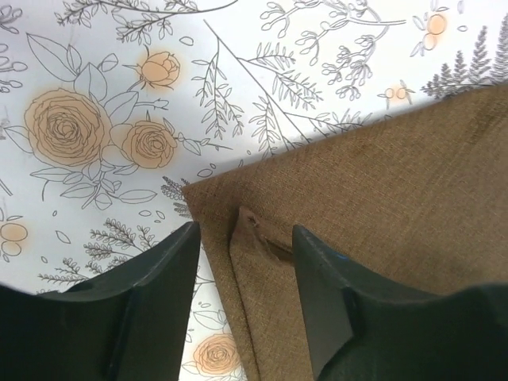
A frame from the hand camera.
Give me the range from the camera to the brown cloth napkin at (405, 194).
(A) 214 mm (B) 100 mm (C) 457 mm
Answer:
(A) 214 mm
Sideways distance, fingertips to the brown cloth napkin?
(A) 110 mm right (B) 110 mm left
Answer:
(A) 110 mm right
